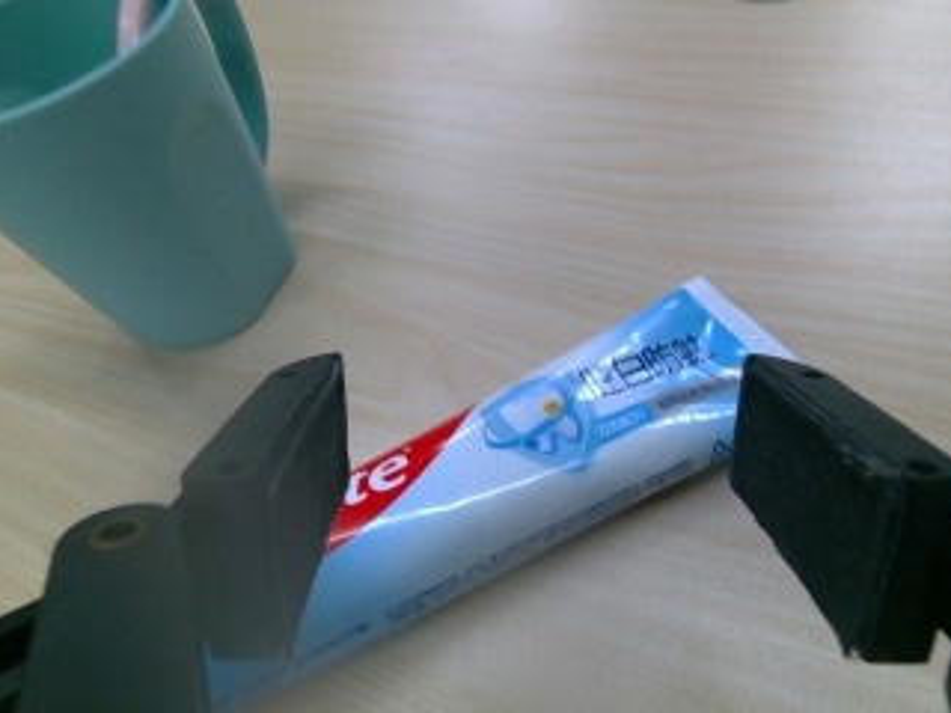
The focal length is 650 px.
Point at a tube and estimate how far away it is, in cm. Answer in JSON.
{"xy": [566, 432], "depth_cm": 16.2}
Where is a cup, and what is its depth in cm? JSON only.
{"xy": [108, 191], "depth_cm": 17.5}
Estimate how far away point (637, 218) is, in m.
0.24
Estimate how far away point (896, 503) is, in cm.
6.7
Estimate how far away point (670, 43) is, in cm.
30.0
